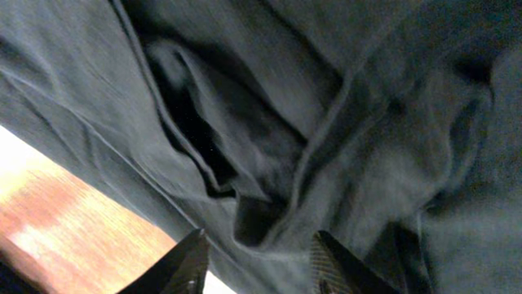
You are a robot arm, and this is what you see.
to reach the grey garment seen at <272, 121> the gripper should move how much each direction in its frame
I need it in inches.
0.3 inches right; 1.1 inches up; 2.0 inches forward
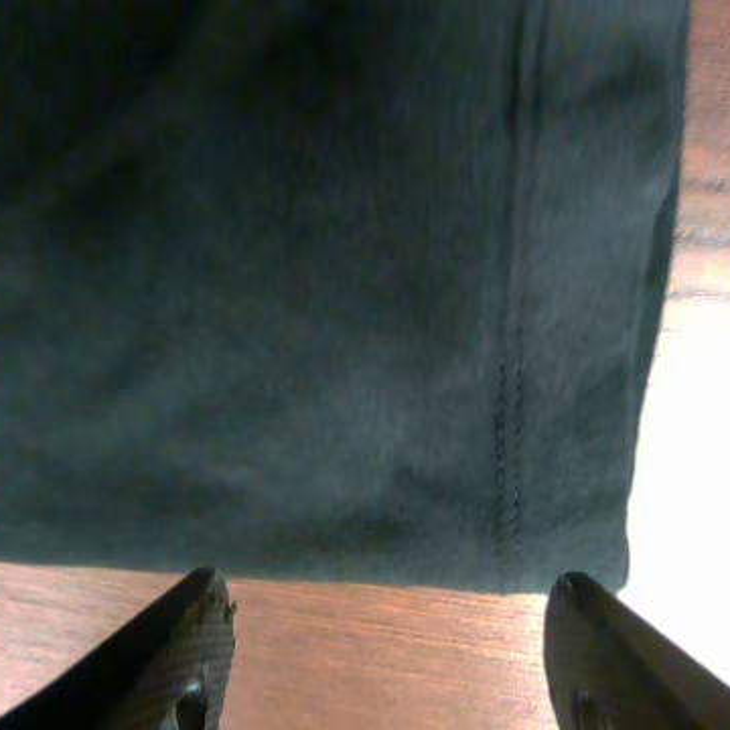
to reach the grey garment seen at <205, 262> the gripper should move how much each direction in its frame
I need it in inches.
1.4 inches left; 1.4 inches up; 2.2 inches forward
